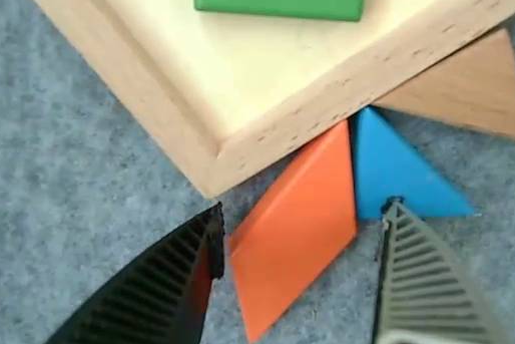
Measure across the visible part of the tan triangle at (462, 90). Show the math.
True size ≈ 2.0 cm
Edge pixels: (455, 125), (474, 41)
Size in pixels = √((474 − 455)² + (125 − 41)²) = 86 px
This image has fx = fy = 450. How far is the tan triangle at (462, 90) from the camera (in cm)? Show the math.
Distance from the camera = focal length × true size ÷ size in pixels = 450 × 2.0 ÷ 86 = 10.5 cm
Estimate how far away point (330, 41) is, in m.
0.10
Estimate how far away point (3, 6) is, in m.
0.10
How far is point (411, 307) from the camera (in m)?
0.09
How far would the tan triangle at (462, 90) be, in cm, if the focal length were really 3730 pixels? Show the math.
Distance from the camera = focal length × true size ÷ size in pixels = 3730 × 2.0 ÷ 86 = 86.7 cm
